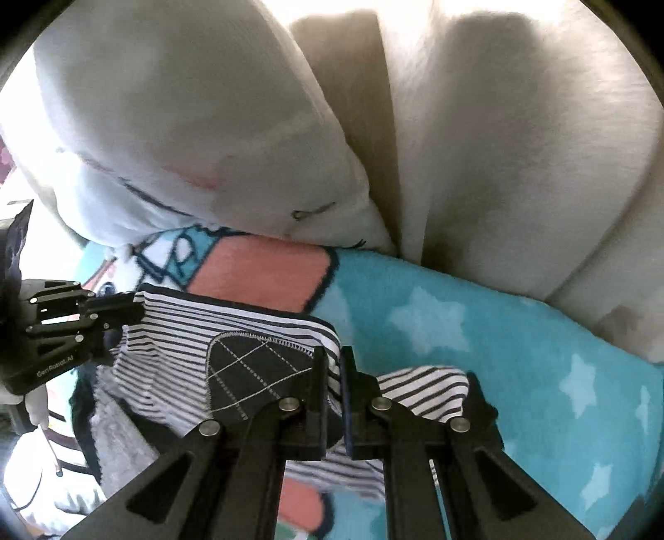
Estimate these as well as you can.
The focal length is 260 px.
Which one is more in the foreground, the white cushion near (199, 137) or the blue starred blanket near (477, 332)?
white cushion
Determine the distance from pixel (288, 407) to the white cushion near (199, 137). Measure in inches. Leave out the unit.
5.0
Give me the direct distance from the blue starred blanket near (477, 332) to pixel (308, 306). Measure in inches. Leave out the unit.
5.3
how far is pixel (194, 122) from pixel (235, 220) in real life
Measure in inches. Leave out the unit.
4.1
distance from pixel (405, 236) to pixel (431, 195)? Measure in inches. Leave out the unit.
2.1
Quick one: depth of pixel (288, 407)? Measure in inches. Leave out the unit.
2.9
